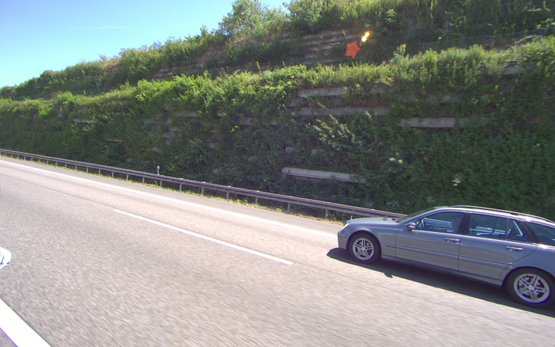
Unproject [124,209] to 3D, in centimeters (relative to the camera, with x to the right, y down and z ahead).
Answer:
(-479, 85, 887)

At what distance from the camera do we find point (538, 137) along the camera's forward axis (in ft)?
39.0

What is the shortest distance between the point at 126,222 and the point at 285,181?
10952mm

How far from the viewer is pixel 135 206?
32.6 ft

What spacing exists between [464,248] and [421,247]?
27.5 inches

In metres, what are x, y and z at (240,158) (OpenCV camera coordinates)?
(-2.59, -1.48, 19.38)

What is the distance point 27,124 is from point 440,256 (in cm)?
5267

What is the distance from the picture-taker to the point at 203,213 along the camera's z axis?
1011 centimetres

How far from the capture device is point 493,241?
194 inches

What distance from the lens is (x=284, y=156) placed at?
1767 cm

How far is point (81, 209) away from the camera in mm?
7941

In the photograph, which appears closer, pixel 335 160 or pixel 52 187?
pixel 52 187

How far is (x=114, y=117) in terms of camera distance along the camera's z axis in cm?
2839

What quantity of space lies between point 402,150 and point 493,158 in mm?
3706

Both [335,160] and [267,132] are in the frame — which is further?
[267,132]

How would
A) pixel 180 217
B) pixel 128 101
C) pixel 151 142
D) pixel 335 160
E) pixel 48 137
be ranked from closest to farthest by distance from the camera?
pixel 180 217
pixel 335 160
pixel 151 142
pixel 128 101
pixel 48 137

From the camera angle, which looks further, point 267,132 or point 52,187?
point 267,132

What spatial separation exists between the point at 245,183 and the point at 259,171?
118cm

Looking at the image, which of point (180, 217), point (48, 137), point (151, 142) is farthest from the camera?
point (48, 137)

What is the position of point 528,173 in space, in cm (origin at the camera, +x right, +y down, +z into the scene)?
(1010, -30, 1153)

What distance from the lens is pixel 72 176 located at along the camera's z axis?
19083 mm

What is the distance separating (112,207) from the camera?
29.0 feet

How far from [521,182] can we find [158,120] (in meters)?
24.8
